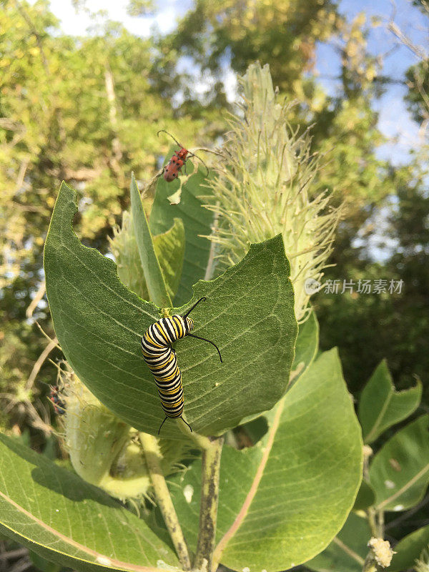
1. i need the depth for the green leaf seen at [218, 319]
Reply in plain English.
It's 190 mm away.
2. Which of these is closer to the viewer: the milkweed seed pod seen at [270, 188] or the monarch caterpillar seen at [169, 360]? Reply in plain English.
the monarch caterpillar
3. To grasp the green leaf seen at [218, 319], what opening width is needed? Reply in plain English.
Just about 82 mm.
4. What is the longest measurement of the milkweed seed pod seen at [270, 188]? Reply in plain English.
Roughly 104 mm at its longest.
